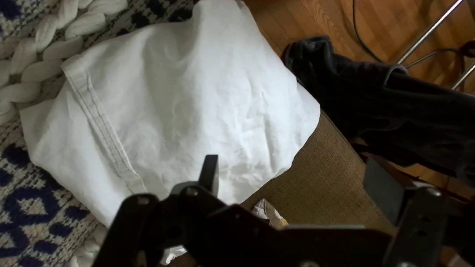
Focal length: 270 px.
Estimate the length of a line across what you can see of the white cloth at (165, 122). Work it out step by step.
Actual size ≈ 24.0 cm
Edges: (71, 191), (270, 46)
Apparent size = √((270 − 71)² + (191 − 46)²) = 246 px
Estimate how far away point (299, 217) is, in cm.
48.5
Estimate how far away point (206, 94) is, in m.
0.233
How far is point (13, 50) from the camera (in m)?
0.209
